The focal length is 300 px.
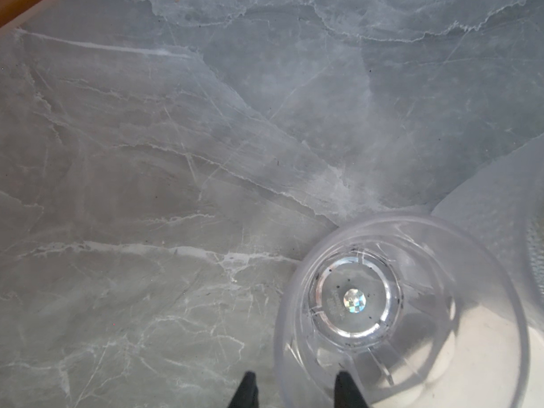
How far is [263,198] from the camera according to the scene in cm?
19.2

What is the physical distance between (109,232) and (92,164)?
4.3 centimetres

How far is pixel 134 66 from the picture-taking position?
209 mm

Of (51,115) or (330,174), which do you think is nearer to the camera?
(330,174)

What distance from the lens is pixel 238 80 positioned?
0.20 meters

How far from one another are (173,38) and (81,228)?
0.425 feet

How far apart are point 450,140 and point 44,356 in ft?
0.94

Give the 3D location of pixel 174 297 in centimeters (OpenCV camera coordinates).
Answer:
(-6.0, 5.5, 19.1)

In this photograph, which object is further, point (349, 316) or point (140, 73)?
point (140, 73)

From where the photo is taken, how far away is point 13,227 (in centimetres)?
20.5

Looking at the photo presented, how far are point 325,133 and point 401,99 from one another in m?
0.05

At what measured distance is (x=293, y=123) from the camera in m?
0.20

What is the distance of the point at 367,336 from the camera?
16.8cm

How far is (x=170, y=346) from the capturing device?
0.616ft

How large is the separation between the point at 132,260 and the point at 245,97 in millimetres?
121

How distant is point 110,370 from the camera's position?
0.622ft

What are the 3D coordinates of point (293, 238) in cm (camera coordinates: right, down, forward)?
(1.4, 2.0, 18.8)

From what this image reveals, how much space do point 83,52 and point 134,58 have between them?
3.4cm

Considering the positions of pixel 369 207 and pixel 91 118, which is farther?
pixel 91 118

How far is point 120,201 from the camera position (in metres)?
0.20

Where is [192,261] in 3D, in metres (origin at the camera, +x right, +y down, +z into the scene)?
(-0.049, 0.034, 0.192)
